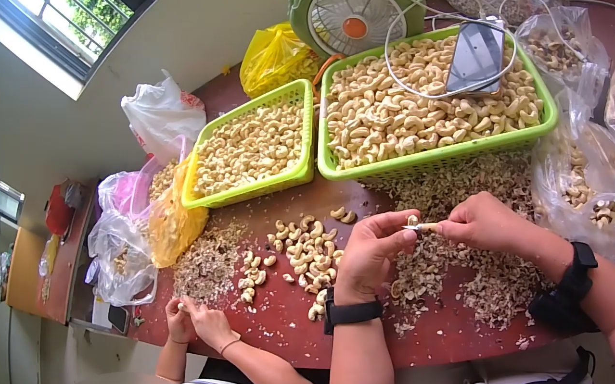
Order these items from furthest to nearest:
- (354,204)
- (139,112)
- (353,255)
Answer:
(139,112) > (354,204) > (353,255)

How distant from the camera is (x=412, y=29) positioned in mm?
450

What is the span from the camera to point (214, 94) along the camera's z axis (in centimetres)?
99.1

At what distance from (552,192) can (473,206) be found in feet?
0.324

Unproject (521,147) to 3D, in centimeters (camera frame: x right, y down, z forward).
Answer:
(29.8, -6.7, 33.5)

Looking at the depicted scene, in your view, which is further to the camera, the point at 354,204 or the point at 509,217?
the point at 354,204

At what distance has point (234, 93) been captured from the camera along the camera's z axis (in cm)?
94.1

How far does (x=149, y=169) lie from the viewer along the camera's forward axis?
89.0 centimetres

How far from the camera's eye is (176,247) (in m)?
0.633

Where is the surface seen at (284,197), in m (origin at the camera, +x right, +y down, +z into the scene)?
(-0.044, 0.010, 0.575)

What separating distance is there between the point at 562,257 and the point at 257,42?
0.759 m

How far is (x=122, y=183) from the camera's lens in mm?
882

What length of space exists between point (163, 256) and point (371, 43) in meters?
0.654

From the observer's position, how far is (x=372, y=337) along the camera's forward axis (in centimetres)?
32.2

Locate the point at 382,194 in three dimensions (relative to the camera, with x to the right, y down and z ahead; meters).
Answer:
(0.119, 0.003, 0.461)

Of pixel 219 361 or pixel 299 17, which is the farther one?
pixel 219 361

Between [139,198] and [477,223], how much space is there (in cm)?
93.5

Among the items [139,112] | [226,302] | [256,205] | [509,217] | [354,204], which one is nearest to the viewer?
[509,217]

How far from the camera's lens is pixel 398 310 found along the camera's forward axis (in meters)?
0.367

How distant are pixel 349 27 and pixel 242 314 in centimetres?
56.1

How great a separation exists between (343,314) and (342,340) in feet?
0.118

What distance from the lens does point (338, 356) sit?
1.076 feet

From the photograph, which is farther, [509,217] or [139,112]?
[139,112]
